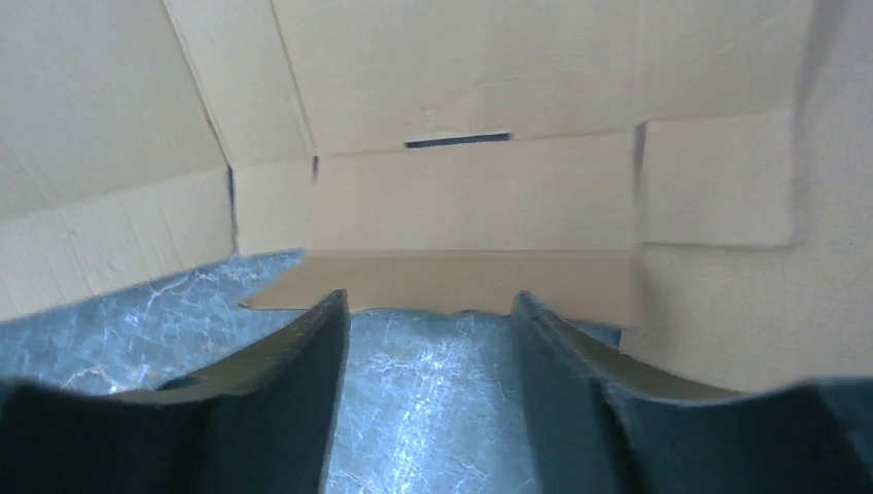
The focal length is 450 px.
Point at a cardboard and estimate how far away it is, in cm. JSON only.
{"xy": [431, 282], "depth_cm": 21.1}
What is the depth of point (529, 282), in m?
0.197
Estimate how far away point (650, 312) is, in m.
0.185
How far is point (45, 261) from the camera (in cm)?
26.7
